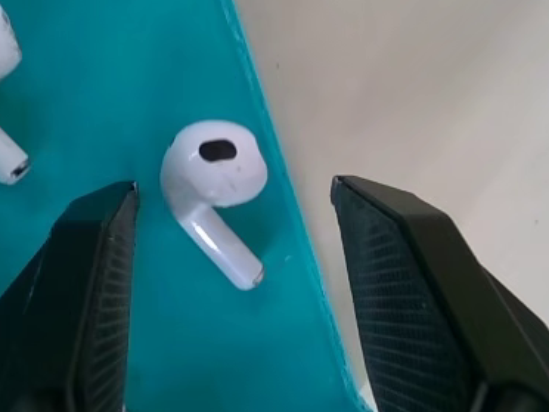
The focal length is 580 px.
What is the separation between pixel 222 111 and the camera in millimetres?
122

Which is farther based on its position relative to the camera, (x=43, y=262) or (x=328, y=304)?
(x=328, y=304)

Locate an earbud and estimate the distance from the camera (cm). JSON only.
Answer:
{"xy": [214, 170], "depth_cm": 11.0}

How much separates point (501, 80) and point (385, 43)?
0.125 feet

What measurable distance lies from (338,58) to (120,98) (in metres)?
0.054

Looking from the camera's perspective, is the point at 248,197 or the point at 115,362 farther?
the point at 248,197

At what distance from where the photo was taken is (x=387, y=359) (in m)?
0.083

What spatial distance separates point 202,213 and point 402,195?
0.042 metres

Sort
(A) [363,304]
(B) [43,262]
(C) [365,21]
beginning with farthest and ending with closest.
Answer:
(C) [365,21]
(A) [363,304]
(B) [43,262]

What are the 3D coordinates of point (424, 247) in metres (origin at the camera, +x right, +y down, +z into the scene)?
(0.018, 0.005, 0.074)

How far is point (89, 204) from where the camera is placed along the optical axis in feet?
0.271

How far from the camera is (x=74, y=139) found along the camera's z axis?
11.2 cm

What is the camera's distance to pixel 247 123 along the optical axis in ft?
0.411

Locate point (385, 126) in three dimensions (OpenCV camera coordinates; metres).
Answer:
(0.027, -0.020, 0.147)

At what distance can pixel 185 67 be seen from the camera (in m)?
0.118

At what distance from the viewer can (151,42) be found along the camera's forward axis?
0.374 feet

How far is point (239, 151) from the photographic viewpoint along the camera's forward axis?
0.370 feet

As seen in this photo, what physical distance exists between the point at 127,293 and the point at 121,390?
0.016 metres
